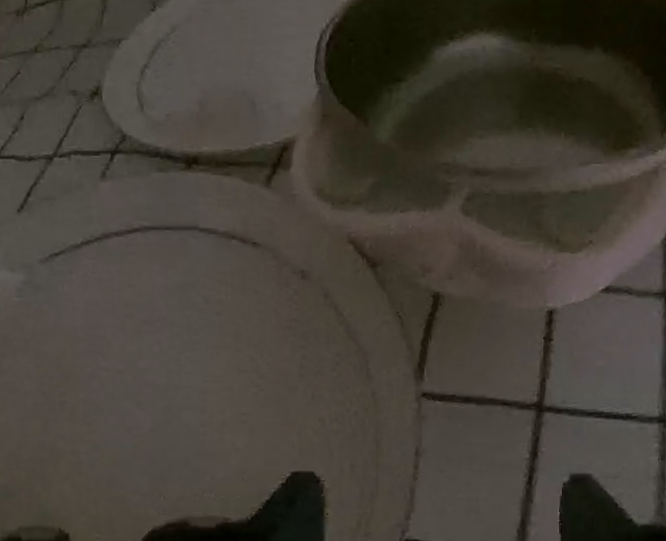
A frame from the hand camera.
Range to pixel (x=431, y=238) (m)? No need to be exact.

Depth: 0.19 m.

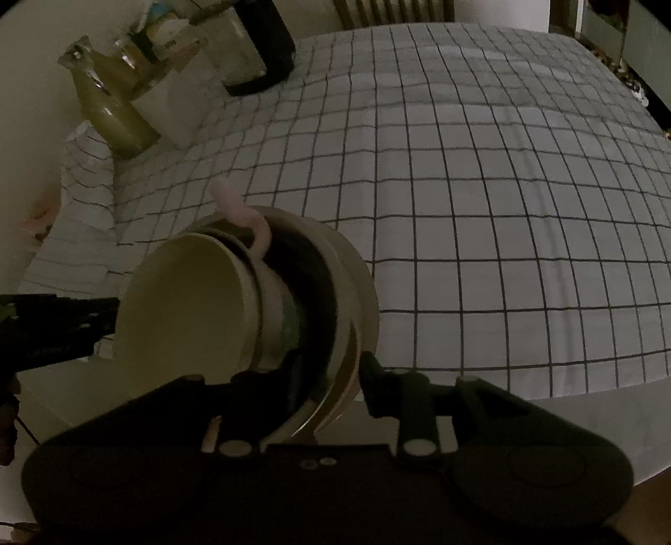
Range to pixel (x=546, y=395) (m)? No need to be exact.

Depth: 0.19 m.

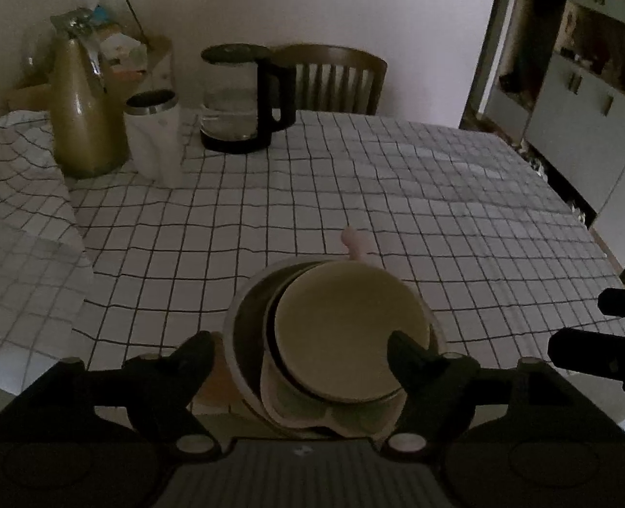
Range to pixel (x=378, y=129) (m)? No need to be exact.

Depth: 0.77 m.

